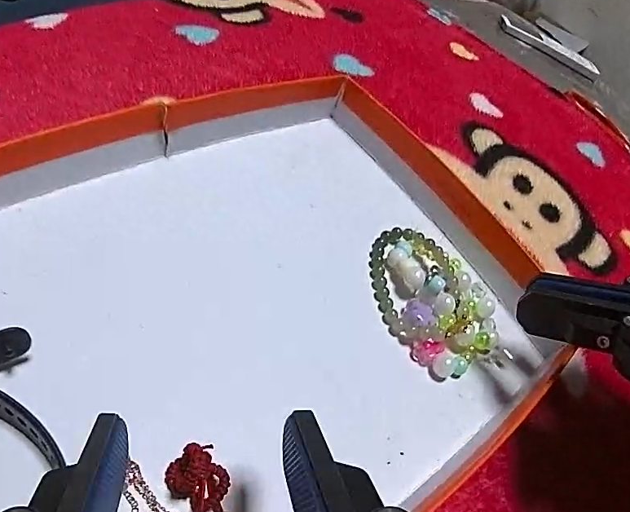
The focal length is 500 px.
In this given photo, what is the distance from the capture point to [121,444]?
0.109 metres

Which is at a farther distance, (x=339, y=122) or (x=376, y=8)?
(x=376, y=8)

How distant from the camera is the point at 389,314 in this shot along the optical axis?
211mm

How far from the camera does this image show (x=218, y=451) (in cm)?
15.4

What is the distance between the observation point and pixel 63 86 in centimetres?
25.2

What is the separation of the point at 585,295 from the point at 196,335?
0.501 feet

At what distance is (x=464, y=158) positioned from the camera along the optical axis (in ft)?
1.048

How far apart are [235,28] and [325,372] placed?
0.903 ft

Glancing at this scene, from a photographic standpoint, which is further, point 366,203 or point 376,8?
point 376,8

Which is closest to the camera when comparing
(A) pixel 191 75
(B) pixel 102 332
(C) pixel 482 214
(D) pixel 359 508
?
(D) pixel 359 508

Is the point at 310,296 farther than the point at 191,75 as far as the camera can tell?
No

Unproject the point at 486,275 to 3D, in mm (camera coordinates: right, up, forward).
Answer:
(90, -9, 251)

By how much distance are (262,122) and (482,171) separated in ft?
0.493

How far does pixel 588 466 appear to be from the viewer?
7.99 inches

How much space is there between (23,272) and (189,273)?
2.61 inches

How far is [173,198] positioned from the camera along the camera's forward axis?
0.216 metres

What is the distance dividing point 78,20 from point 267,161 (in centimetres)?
19.5

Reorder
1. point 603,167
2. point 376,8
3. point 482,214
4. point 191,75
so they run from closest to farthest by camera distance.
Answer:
point 482,214
point 191,75
point 603,167
point 376,8

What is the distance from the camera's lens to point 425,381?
0.200 meters

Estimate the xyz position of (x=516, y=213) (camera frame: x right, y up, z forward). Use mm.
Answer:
(132, 29, 306)

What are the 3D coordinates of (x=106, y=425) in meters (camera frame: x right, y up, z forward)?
(-0.048, -0.040, 0.105)

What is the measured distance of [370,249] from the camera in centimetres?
23.7

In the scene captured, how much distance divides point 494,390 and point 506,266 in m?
0.064
